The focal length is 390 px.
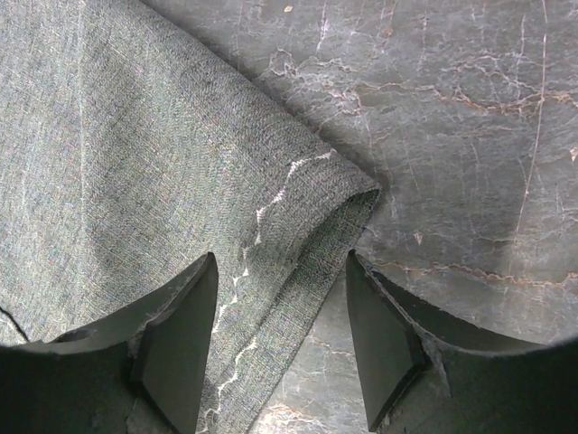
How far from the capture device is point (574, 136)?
0.129 m

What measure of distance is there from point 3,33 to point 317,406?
0.928 feet

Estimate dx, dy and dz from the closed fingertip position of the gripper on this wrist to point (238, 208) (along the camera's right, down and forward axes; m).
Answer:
(-0.018, -0.021, 0.013)

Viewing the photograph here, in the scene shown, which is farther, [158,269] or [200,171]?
[158,269]

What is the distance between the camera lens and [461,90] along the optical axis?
14.1 centimetres

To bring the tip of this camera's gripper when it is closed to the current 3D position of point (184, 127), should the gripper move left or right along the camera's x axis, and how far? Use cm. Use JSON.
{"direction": "left", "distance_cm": 4.3}

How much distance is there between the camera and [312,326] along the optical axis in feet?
0.569

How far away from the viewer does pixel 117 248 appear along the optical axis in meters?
0.189

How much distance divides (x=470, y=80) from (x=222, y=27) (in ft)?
0.360

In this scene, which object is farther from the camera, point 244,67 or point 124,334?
point 244,67

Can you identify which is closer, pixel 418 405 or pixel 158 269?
pixel 418 405

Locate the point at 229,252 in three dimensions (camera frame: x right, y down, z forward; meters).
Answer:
(-0.027, 0.016, 0.175)

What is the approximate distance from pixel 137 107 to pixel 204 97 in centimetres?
4.4

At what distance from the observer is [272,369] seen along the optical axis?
182mm

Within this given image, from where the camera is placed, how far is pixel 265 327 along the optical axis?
18.2 cm

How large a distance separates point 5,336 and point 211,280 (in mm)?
225

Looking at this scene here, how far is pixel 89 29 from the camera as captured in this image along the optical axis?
188mm

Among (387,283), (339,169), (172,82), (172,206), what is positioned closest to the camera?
(387,283)

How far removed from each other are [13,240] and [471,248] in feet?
0.899

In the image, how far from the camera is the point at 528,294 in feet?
0.453

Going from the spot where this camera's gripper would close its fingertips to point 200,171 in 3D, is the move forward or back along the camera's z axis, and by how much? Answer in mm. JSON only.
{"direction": "forward", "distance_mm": 22}

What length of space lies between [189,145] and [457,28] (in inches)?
4.54

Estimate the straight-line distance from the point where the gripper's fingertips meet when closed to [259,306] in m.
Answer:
0.035

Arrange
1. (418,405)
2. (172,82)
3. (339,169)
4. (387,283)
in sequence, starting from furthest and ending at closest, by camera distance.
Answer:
1. (172,82)
2. (339,169)
3. (387,283)
4. (418,405)

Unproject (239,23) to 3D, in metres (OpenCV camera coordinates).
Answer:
(-0.022, -0.086, 0.174)

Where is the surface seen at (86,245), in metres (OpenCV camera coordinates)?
(-0.099, 0.014, 0.188)

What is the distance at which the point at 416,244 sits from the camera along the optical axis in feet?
0.498
